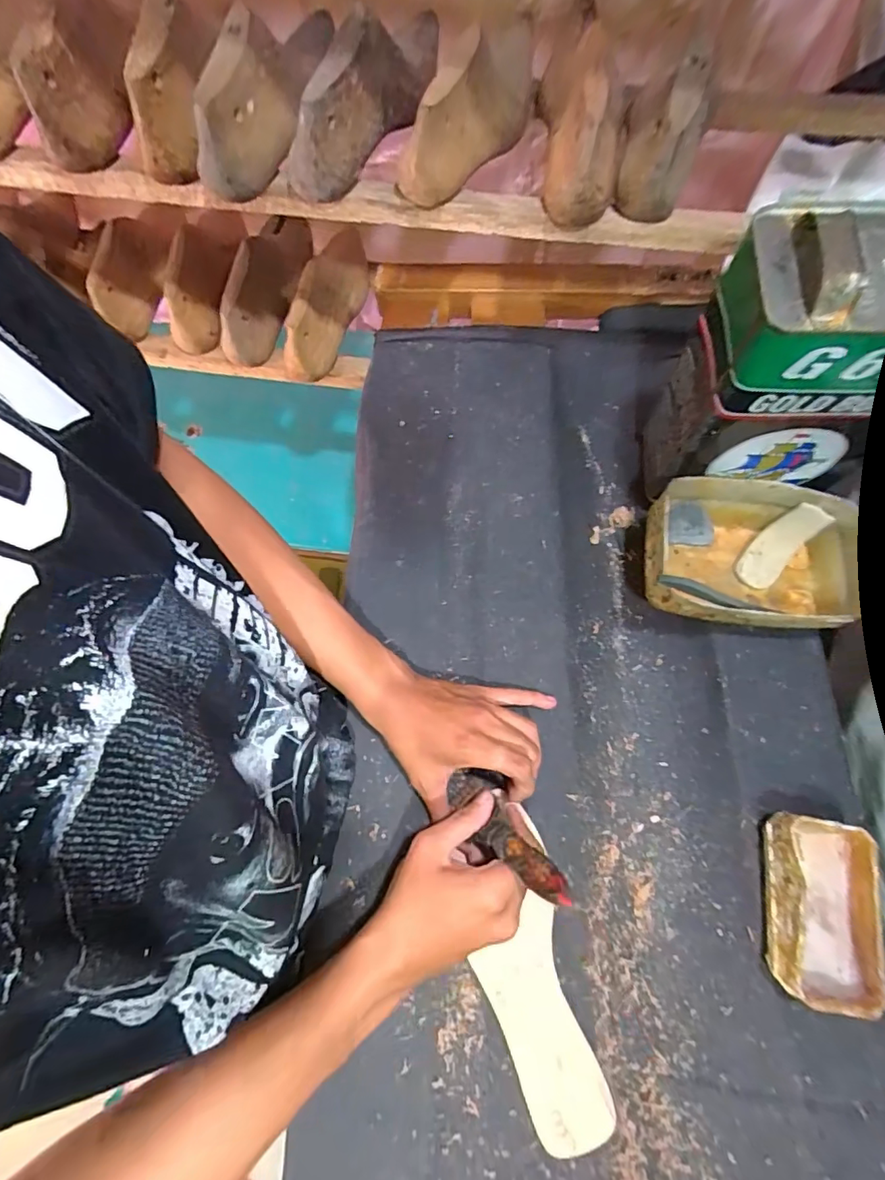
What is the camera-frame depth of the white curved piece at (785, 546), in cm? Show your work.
Opposite edges: (818, 506), (742, 583)
True size across the line of sight: about 10.4 cm
Size in the image = sqrt((818 - 742)^2 + (583 - 506)^2) = 108 px
Focal length: about 510 px
Distance from the camera = focal length * true size / size in the image = 510 * 10.4 / 108 = 49.1 cm
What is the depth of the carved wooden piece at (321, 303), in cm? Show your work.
Opposite edges: (355, 227), (299, 381)
True size across the line of sight: about 19.9 cm
Size in the image = sqrt((355 - 299)^2 + (381 - 227)^2) = 164 px
Distance from the camera = focal length * true size / size in the image = 510 * 19.9 / 164 = 61.9 cm
